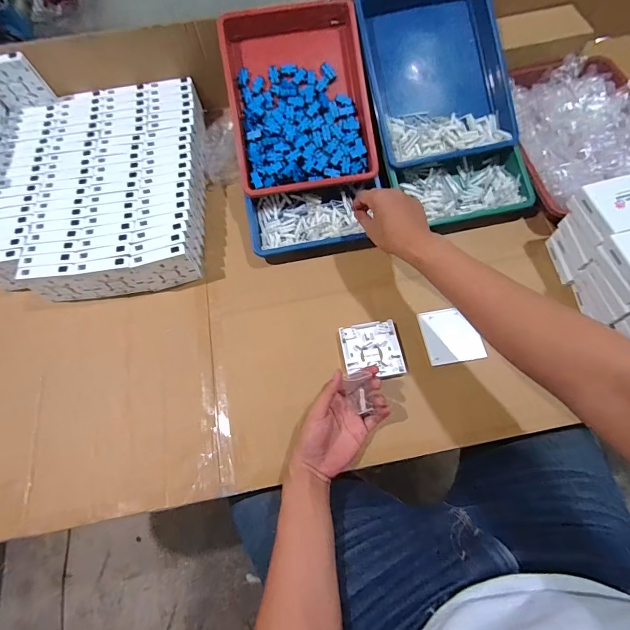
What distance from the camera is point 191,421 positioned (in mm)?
554

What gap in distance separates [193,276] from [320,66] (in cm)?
44.2

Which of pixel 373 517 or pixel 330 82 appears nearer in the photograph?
pixel 373 517

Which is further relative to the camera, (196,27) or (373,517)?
(196,27)

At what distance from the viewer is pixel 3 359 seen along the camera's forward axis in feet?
1.969

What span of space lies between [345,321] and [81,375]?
1.435ft

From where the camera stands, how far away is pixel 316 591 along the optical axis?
400 millimetres

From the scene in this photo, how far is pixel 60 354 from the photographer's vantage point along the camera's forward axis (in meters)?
0.598

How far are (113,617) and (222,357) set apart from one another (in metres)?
1.016

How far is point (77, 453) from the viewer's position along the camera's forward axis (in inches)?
21.36

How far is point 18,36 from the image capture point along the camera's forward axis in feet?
5.949

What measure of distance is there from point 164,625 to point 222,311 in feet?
3.343

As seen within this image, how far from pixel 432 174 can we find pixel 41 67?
0.747 meters

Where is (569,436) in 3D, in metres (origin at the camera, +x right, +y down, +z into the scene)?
(0.363, 0.171, 0.531)

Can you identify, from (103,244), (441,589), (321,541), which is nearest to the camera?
(441,589)

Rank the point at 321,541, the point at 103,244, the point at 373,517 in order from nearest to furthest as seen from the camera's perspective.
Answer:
the point at 321,541, the point at 373,517, the point at 103,244

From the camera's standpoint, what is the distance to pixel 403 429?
533 mm

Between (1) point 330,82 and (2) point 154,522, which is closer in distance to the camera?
(1) point 330,82

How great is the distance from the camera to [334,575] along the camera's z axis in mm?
424

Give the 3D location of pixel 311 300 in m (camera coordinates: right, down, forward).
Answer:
(-0.006, -0.027, 0.629)

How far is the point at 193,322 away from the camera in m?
0.608

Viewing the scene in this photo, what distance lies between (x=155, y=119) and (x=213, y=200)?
180 mm

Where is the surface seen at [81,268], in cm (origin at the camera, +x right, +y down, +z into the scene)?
(-36.2, -7.3, 55.7)
